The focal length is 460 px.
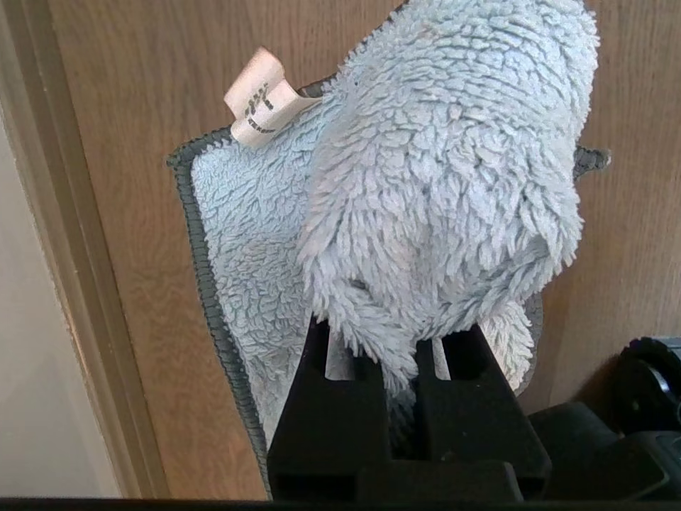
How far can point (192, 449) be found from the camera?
599 millimetres

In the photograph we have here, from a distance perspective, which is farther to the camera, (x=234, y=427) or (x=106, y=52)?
(x=234, y=427)

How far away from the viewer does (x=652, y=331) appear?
20.72 inches

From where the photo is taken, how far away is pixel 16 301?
37.8 cm

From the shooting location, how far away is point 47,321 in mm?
416

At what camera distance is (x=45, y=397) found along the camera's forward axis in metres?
0.414

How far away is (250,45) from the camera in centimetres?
41.2

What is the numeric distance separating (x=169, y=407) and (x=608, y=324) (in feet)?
1.747

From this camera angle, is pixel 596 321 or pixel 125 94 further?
pixel 596 321

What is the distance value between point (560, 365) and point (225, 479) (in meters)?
0.459

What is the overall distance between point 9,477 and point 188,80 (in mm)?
367

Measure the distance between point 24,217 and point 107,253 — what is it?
10.7 centimetres

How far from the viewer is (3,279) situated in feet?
1.191

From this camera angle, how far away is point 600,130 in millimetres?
439

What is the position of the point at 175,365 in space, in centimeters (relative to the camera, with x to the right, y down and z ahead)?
(-19.6, 13.0, 54.7)

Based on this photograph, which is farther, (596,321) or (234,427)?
(234,427)

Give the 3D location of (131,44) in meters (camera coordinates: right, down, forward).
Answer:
(-0.184, -0.186, 0.410)

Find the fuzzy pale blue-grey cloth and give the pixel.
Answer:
(450, 177)
